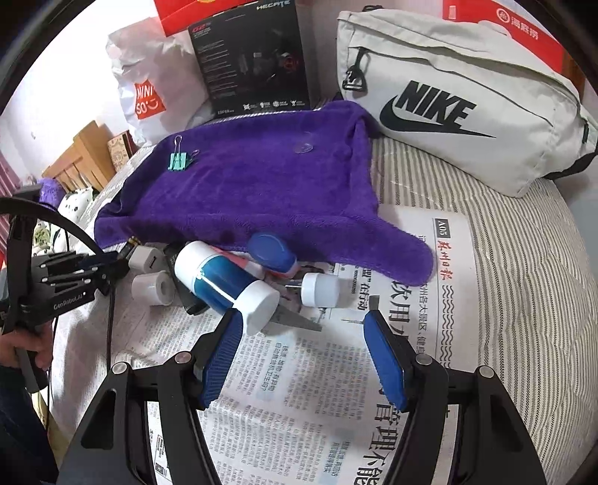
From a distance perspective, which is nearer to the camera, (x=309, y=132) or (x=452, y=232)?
(x=452, y=232)

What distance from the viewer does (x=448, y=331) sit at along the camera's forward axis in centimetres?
12.9

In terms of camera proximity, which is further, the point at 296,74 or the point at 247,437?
the point at 296,74

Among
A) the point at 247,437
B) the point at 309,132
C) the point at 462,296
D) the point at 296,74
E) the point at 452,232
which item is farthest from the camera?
the point at 296,74

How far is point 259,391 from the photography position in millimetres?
127

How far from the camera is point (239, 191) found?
237mm

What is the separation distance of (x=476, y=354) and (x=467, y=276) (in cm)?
6.1

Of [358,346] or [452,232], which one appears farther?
[452,232]

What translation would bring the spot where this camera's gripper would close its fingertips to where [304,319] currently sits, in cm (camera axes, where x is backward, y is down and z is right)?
(-2.6, 0.9, 0.0)

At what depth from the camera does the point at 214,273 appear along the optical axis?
14.0 centimetres

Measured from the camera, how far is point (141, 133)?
1.217 feet

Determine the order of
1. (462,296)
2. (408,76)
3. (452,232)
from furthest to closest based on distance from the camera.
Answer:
1. (408,76)
2. (452,232)
3. (462,296)

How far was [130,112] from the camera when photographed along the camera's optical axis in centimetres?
32.8

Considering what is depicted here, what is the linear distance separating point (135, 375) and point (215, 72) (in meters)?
0.480

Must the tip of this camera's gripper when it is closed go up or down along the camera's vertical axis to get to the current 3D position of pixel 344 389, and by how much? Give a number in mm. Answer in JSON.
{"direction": "down", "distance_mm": 47}

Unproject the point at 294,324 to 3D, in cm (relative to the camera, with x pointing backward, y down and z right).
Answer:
(-15.4, 4.9, -0.7)

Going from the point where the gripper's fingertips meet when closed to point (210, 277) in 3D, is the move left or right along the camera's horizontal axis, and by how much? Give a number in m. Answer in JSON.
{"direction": "left", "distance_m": 0.061}

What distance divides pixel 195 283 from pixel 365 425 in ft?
0.464

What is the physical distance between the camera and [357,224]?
0.147 meters

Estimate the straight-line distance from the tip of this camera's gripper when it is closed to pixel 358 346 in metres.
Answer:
0.043

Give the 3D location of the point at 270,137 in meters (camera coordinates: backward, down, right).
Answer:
(-0.294, -0.165, -0.047)

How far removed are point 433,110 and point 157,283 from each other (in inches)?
12.80

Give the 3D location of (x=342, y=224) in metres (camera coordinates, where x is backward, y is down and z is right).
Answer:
(-0.149, -0.019, 0.025)

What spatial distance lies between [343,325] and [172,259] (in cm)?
15.8

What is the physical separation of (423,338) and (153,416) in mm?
206

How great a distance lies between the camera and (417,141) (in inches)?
9.42

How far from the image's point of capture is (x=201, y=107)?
380 mm
